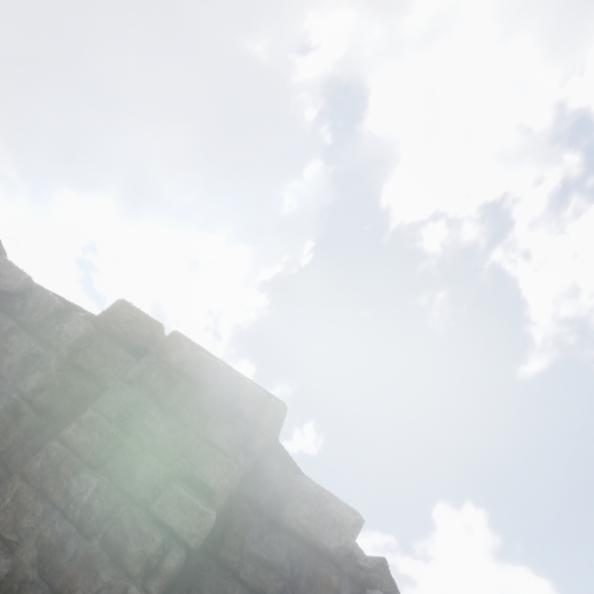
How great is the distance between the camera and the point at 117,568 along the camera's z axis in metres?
2.72

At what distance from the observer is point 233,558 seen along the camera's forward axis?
3224 mm

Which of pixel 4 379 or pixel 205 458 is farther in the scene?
pixel 4 379

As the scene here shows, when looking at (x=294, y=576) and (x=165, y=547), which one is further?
(x=294, y=576)

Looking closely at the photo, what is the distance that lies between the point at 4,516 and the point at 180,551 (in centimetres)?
119

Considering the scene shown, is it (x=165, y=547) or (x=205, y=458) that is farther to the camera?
(x=205, y=458)

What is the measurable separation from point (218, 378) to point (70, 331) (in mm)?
1716

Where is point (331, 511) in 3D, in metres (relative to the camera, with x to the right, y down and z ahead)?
(0.26, 1.76, 3.55)

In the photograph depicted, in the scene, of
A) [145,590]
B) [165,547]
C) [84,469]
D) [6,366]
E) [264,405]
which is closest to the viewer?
[145,590]

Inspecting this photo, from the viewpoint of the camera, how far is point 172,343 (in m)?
3.97

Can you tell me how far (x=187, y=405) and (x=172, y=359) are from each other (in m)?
0.48

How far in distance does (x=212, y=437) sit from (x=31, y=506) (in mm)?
1304

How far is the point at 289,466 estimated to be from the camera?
3.79 meters

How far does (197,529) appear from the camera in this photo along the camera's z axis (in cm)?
294

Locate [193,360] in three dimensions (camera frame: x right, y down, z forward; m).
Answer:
(-0.94, 0.58, 3.89)

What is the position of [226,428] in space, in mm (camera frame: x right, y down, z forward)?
(-579, 1075, 3506)

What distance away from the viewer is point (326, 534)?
3.43 meters

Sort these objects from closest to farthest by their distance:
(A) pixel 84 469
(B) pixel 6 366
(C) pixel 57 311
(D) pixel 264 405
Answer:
1. (A) pixel 84 469
2. (D) pixel 264 405
3. (B) pixel 6 366
4. (C) pixel 57 311

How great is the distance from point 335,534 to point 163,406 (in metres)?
1.70

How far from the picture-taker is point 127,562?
2750 millimetres

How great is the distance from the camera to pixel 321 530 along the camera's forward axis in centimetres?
344

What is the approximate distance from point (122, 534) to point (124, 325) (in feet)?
7.00

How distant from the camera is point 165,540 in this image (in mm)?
2878
